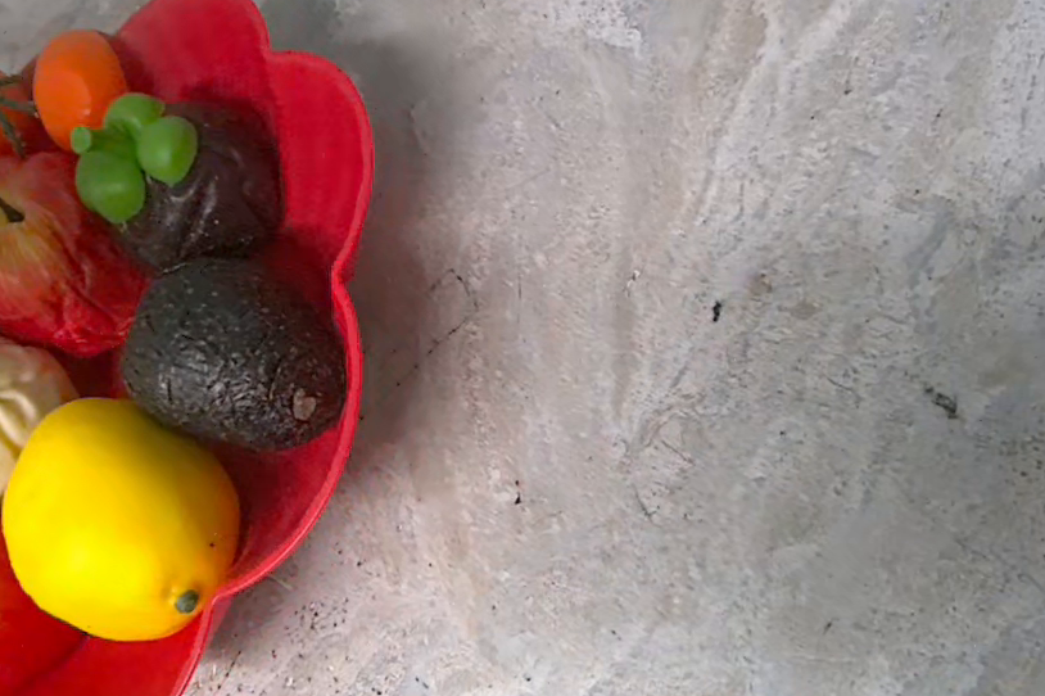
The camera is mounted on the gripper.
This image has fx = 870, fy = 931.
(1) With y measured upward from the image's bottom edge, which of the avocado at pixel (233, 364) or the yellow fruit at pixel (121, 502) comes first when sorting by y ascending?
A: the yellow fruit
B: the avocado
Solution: A
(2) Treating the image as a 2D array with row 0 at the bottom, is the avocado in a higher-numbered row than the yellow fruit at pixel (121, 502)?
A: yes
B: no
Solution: A
